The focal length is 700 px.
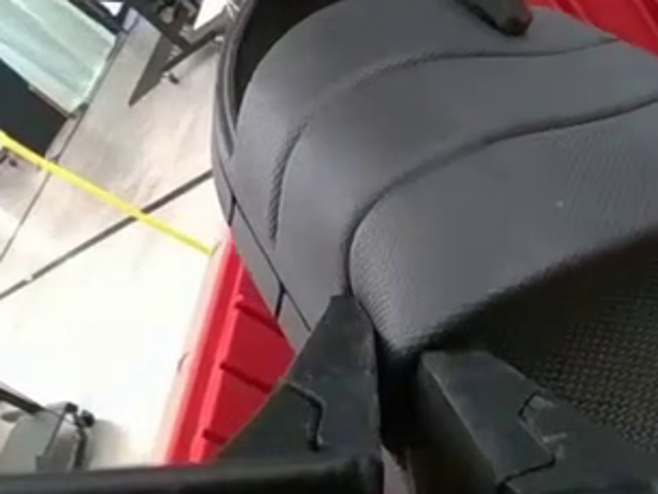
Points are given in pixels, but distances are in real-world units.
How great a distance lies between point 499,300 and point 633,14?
0.306 meters

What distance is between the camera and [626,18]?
34.3 cm

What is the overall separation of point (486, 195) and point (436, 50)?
3.6 centimetres

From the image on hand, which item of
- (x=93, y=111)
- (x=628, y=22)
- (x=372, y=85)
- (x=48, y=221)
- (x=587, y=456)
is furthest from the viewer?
(x=93, y=111)

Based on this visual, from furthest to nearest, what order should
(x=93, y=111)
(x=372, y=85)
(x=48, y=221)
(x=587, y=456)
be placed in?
1. (x=93, y=111)
2. (x=48, y=221)
3. (x=372, y=85)
4. (x=587, y=456)

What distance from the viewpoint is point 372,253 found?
0.105 m

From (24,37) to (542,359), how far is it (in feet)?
19.224

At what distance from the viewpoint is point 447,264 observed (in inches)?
3.82

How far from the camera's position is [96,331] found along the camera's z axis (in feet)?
9.958

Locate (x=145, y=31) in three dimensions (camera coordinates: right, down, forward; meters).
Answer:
(-1.417, -1.667, 5.293)

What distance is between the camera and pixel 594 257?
0.313ft

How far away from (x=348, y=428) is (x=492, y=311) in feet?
0.109

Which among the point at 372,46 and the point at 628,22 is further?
the point at 628,22

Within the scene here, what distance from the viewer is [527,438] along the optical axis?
2.58 inches

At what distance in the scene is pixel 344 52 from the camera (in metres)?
0.128

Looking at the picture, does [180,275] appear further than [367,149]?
Yes

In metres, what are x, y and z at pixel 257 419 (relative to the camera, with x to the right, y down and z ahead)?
(-0.007, 0.016, 0.068)

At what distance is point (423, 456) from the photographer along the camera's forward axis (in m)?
0.088

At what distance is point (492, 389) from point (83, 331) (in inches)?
128.48

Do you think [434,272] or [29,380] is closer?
[434,272]

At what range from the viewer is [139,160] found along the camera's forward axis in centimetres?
389.3

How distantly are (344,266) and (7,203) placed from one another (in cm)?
571.1

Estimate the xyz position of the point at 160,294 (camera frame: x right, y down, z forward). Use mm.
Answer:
(-673, 187, 2812)
